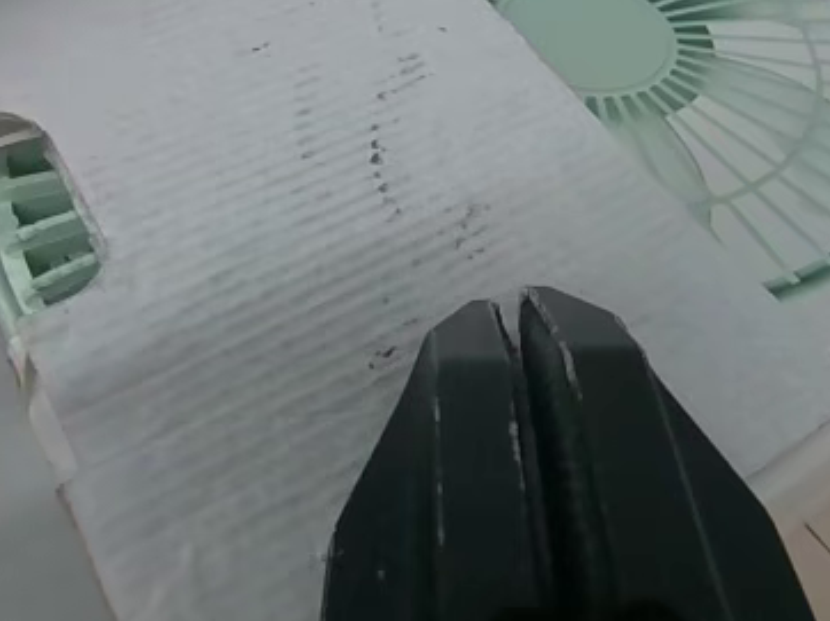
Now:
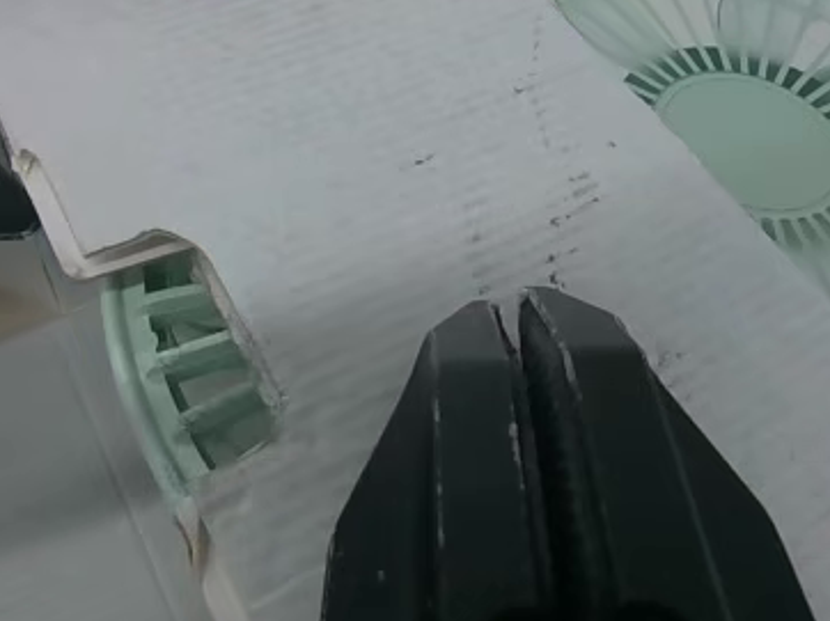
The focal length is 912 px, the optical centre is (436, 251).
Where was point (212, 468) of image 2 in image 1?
[37, 310]
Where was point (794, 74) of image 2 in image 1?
out of view
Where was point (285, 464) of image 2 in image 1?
[101, 300]
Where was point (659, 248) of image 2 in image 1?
[479, 119]
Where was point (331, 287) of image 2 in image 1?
[161, 156]
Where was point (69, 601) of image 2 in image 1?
out of view
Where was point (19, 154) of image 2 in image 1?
out of view
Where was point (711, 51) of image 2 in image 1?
out of view
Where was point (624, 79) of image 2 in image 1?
out of view
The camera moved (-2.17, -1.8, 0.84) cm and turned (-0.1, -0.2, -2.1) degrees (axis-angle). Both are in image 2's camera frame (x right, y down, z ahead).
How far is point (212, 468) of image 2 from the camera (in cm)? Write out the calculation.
In image 1: (37, 310)
Lens distortion: small
Without the rotation = (37, 310) rotated by (0.1, 0.2, 2.1) degrees = (39, 294)
Parallax in y = 294 - 468 = -174 px
Pixels from centre = 294 - 251 = 43 px
Depth = (focal length * move down - pixels from centre * move ahead) / parallax = (912 * (-1.8) - 43 * 0.84) / (-174) = (-1641.6 - 36.12) / (-174) = -1677.72 / (-174) = 9.6 cm
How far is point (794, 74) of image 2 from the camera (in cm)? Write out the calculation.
In image 1: out of view, so can't triangulate
Estimated depth: about 14.8 cm
